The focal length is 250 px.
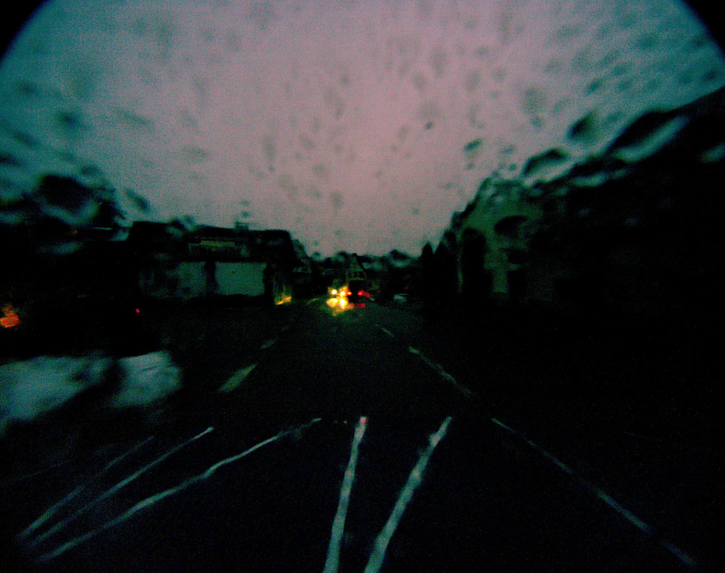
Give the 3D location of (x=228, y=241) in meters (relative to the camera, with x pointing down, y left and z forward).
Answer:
(-5.88, 16.67, 31.33)

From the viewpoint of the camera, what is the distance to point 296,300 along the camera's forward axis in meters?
32.2

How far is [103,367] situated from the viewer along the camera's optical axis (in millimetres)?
4676

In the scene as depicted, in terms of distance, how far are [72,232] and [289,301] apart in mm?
49112

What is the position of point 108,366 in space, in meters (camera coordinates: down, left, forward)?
(1.40, 4.66, 4.65)

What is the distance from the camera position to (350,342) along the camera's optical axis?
7.88 meters

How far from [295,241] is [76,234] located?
39668 mm

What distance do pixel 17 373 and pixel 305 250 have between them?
46727 mm

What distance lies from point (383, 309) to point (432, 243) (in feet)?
19.9

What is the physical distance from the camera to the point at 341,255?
60.6 metres

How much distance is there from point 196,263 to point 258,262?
4734mm

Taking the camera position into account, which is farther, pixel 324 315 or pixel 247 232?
pixel 247 232

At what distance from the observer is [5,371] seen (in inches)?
196

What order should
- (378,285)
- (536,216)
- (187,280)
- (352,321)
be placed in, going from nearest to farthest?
(352,321) < (536,216) < (187,280) < (378,285)

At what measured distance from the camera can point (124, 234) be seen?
50.5m

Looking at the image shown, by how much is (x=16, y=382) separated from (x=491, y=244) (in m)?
20.0

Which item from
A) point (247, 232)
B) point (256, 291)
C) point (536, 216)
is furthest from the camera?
point (247, 232)

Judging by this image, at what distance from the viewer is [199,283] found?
68.3 ft

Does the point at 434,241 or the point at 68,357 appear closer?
the point at 68,357

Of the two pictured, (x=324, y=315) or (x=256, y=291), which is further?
(x=256, y=291)

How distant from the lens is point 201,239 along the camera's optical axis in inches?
1172

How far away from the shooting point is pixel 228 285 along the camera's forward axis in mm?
21853

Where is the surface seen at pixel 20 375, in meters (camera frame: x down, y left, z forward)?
(1.63, 6.54, 4.84)
